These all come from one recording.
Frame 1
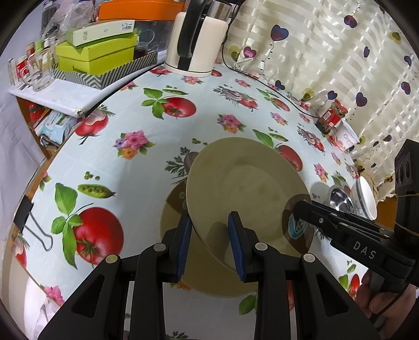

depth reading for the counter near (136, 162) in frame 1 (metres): 0.197
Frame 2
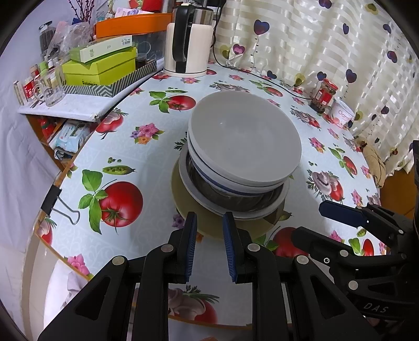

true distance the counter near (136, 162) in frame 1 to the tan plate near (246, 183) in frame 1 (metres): 0.140
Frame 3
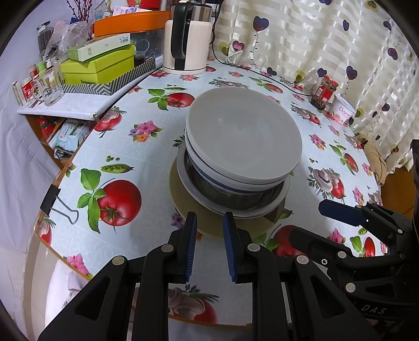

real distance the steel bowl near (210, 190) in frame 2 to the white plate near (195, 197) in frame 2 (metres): 0.015
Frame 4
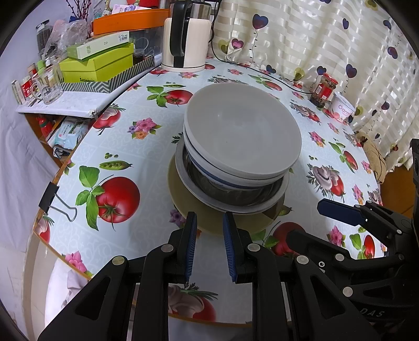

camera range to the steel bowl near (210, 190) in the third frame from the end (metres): 0.152
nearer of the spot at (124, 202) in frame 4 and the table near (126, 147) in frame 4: spot at (124, 202) in frame 4
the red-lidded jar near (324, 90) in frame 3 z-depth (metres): 0.396
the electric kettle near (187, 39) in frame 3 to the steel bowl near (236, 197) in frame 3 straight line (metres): 0.429
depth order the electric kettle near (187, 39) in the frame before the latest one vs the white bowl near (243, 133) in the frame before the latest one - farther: electric kettle
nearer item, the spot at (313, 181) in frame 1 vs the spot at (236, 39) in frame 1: spot at (313, 181) in frame 1
